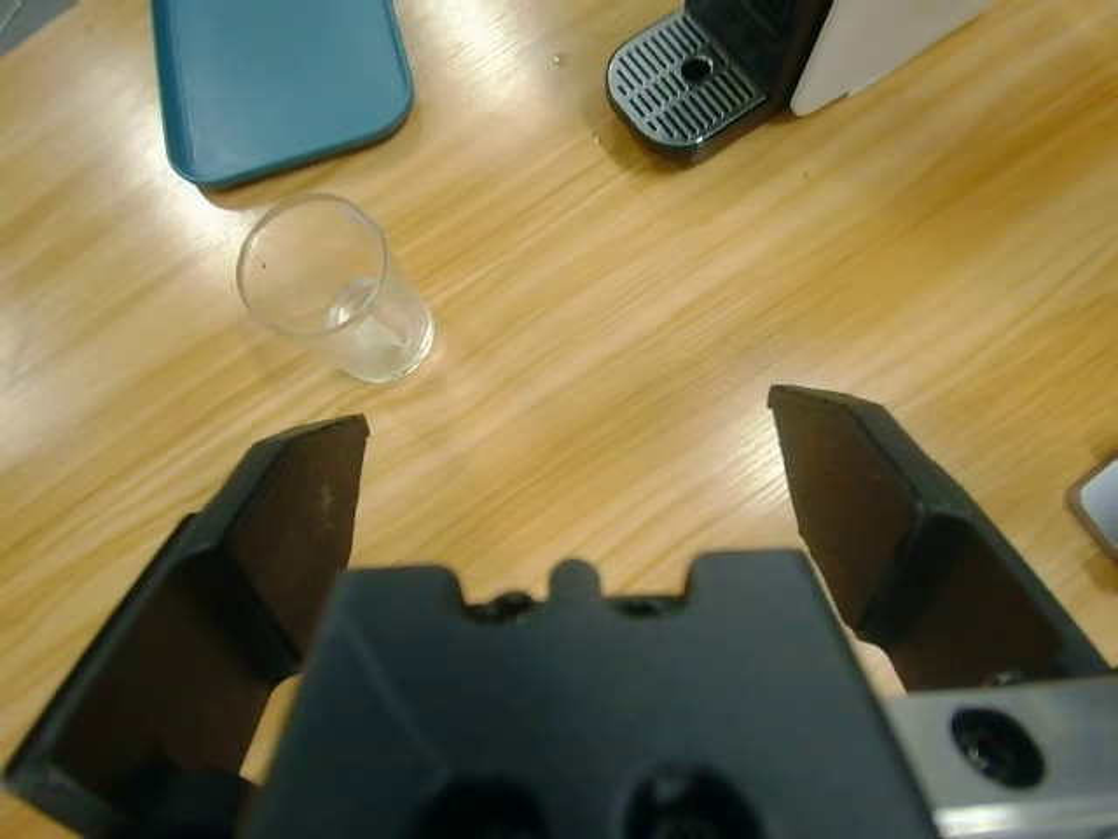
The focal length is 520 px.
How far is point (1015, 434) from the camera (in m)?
0.297
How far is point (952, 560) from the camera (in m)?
0.072
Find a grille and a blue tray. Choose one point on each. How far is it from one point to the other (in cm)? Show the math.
Grille: pixel (673, 109), depth ≈ 31.1 cm
Blue tray: pixel (273, 86), depth ≈ 35.2 cm
Offset across the image ≈ 27.0 cm
Depth offset = 35.2 − 31.1 = 4.1 cm
Straight-line distance = √(offset across the image² + depth offset²) = √(27.0² + 4.1²) = 27.3 cm
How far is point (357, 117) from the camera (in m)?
0.345
